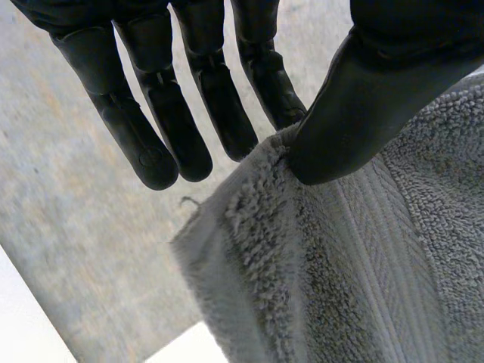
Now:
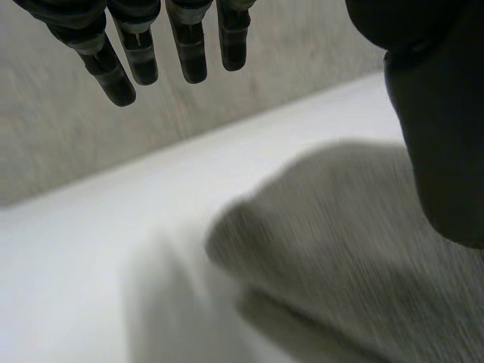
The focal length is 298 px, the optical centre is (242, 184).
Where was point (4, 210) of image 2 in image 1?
[177, 341]
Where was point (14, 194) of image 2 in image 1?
[179, 324]
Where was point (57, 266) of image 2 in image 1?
out of view
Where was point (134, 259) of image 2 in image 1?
out of view
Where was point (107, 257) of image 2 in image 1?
out of view
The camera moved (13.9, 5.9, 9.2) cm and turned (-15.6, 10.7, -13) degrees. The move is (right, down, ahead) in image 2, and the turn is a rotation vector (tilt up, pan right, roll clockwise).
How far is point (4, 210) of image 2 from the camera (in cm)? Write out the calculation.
Match in image 1: (177, 341)
Lens distortion: small
Corrected for the turn = (177, 341) rotated by (15.6, -10.7, 13) degrees = (100, 232)
Parallax in x = 100 - 4 = 96 px
Pixels from centre = 100 - 242 = -142 px
Depth = (focal length × move right - pixels from centre × move ahead) / parallax = (298 × 13.9 - (-142) × 9.2) / 96 = (4142.2 - (-1306.4)) / 96 = 5448.6 / 96 = 56.8 cm
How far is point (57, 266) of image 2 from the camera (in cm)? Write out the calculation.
Match in image 1: out of view, so can't triangulate
Depth by eye ≈ 33.3 cm
